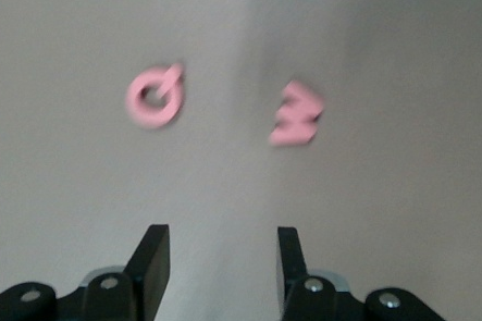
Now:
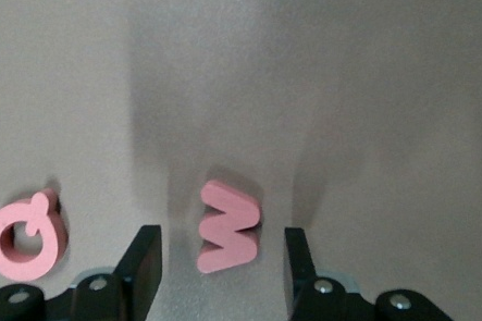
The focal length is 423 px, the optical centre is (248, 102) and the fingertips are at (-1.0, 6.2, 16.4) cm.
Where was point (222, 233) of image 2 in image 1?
[292, 118]
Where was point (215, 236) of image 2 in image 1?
[287, 120]
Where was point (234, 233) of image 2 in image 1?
[301, 120]
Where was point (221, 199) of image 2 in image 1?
[296, 94]
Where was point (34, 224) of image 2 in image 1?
[163, 90]
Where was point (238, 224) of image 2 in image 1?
[305, 113]
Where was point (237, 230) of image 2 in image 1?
[304, 117]
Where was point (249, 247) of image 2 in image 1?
[310, 130]
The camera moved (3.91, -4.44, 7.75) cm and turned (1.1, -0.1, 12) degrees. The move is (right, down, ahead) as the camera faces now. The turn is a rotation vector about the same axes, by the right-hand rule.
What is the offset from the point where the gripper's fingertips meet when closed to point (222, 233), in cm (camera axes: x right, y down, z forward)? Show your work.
In image 1: (292, 118)
Lens distortion: small
Without the rotation = (292, 118) rotated by (-1.1, 0.1, -12) degrees = (296, 116)
Disparity in y = 116 − 233 = -117 px
Pixels from centre = 116 − 102 = 14 px
Depth = (focal length × move down − pixels from centre × move ahead) / disparity = (423 × (-4.44) − 14 × 7.75) / (-117) = (-1878.12 − 108.5) / (-117) = -1986.62 / (-117) = 17.0 cm
Right of the camera = (x − centre x) × depth / focal length = (222 − 248) × 17.0 / 423 = -1.0 cm
Down from the camera = (y − centre y) × depth / focal length = (233 − 102) × 17.0 / 423 = 5.3 cm
From the fingertips = (right, down, depth) − fingertips = (-1.0, 5.3, 17.0) − (-1.0, 6.2, 16.4) = (0.0, -0.9, 0.6) cm
Is that point where the fingertips would close? maybe
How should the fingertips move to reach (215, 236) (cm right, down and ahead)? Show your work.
In image 1: (287, 120)
Lens distortion: small
Without the rotation = (287, 120) rotated by (-1.1, 0.1, -12) degrees = (292, 119)
Disparity in y = 119 − 236 = -117 px
Pixels from centre = 119 − 102 = 17 px
Depth = (focal length × move down − pixels from centre × move ahead) / disparity = (423 × (-4.44) − 17 × 7.75) / (-117) = (-1878.12 − 131.75) / (-117) = -2009.87 / (-117) = 17.2 cm
Right of the camera = (x − centre x) × depth / focal length = (215 − 248) × 17.2 / 423 = -1.3 cm
Down from the camera = (y − centre y) × depth / focal length = (236 − 102) × 17.2 / 423 = 5.4 cm
From the fingertips = (right, down, depth) − fingertips = (-1.3, 5.4, 17.2) − (-1.0, 6.2, 16.4) = (-0.3, -0.8, 0.8) cm
Is that point where the fingertips would close? maybe
